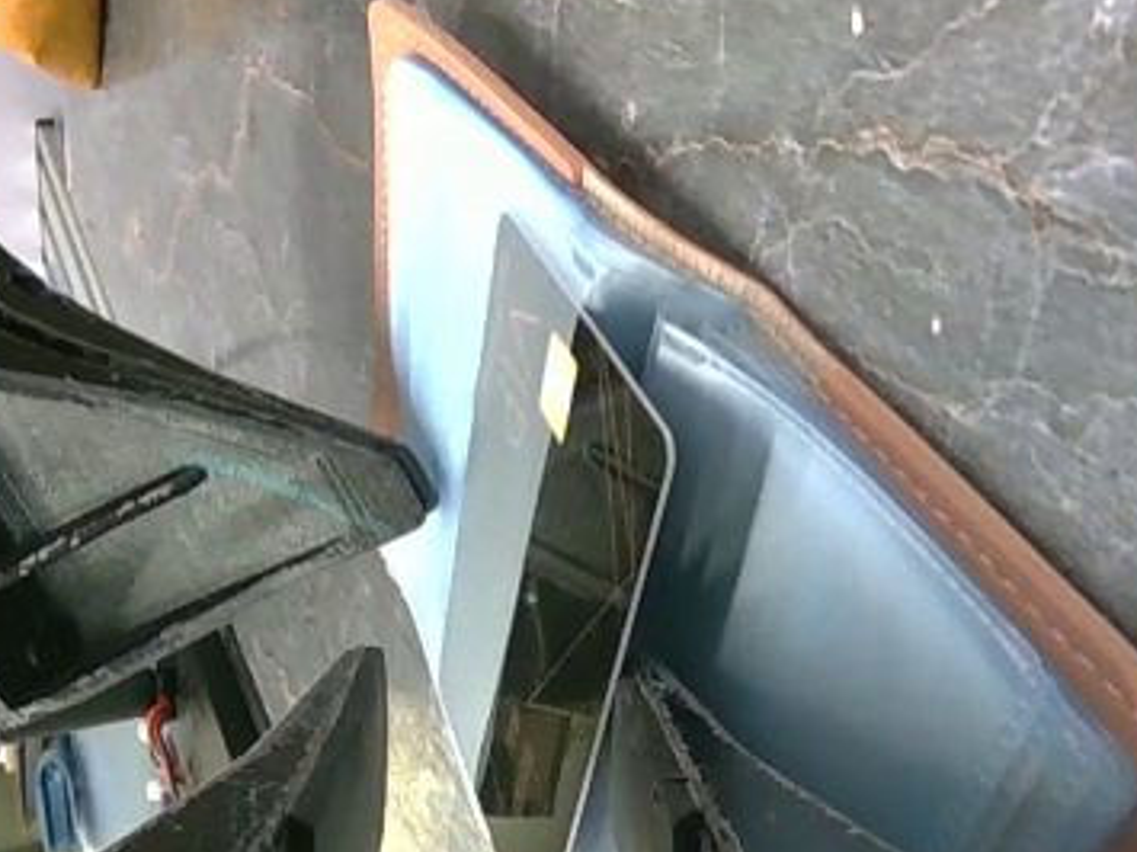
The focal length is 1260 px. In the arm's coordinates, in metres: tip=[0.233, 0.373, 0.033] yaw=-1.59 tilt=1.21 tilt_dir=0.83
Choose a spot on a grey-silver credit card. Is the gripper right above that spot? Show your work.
Grey-silver credit card: at (571, 453)
Where the gripper would land: (587, 661)
Offset right in the picture ≈ 0.000 m
Offset up in the picture ≈ 0.026 m
Picture right, in the arm's axes = (cos(yaw), sin(yaw)) = (cos(-1.59), sin(-1.59)) = (-0.019, -1.000)
Picture up, in the arm's axes = (-sin(yaw), cos(yaw)) = (1.000, -0.019)
Move = offset right × picture right + offset up × picture up = 0.000 × (-0.019, -1.000) + 0.026 × (1.000, -0.019) = (0.026, 0.000) m
New position = tip + move = (0.233, 0.373) + (0.026, 0.000) = (0.259, 0.373) m
Length of the move = √(0.026² + 0.000²) = 0.026 m
Lined up (within 0.02 m)? 0.026 ≥ 0.02, so no
